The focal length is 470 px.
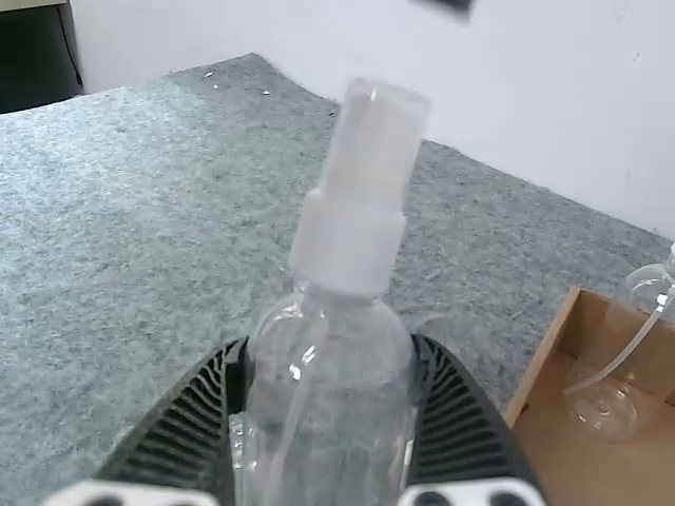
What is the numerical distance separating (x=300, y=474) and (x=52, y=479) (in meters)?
0.162

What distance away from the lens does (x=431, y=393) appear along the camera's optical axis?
103 millimetres

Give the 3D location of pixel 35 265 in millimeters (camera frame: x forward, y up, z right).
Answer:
(306, -7, -200)

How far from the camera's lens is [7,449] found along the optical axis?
0.726 ft

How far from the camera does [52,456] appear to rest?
0.722ft

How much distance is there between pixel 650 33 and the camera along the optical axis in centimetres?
38.0

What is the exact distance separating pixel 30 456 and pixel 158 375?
0.213ft

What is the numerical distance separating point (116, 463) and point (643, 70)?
0.461m

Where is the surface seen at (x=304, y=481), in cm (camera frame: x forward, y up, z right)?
(11.7, -5.6, -1.0)

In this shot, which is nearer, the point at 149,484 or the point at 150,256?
the point at 149,484

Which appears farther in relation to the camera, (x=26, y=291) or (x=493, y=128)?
(x=493, y=128)

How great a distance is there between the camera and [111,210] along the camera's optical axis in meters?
0.347

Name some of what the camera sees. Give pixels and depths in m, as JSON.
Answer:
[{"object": "bottle", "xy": [329, 369], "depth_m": 0.110}]

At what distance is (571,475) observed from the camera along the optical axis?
9.98 inches

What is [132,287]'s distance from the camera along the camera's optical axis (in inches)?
11.65

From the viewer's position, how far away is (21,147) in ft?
1.345

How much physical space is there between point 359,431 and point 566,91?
42.3 centimetres

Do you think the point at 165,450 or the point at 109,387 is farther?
the point at 109,387
